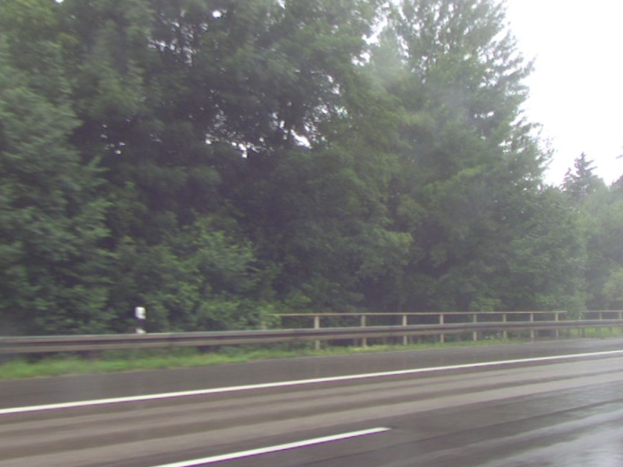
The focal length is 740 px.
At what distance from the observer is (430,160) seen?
121 ft

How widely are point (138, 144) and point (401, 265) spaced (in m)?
15.7

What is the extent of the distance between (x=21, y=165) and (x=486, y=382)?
35.9ft

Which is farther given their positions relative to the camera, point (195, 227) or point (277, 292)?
point (277, 292)

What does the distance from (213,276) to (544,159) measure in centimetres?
2437

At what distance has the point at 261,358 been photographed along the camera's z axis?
17.4 m

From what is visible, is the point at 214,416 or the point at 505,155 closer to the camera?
the point at 214,416

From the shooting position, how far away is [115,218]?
20.4 metres

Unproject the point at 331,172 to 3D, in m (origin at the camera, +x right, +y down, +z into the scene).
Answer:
(0.57, -1.83, 24.12)

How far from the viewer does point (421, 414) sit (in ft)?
30.8

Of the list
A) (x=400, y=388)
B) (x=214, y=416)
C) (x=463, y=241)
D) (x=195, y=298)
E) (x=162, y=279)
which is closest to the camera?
(x=214, y=416)

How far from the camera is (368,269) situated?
3494 cm

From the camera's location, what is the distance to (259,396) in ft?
35.9

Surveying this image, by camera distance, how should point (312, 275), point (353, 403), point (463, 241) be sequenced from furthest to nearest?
1. point (463, 241)
2. point (312, 275)
3. point (353, 403)

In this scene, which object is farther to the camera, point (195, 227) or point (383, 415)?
point (195, 227)

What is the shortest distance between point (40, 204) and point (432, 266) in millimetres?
25927

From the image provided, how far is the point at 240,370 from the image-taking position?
1464 cm

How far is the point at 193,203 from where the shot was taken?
24.2 metres

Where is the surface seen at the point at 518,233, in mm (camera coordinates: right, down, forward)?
(9052, 50, 34318)

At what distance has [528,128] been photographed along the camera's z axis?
134 feet

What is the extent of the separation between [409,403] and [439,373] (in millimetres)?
4462

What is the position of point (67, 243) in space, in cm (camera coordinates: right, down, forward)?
(-608, 22, 1796)

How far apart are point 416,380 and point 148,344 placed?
6.08 metres
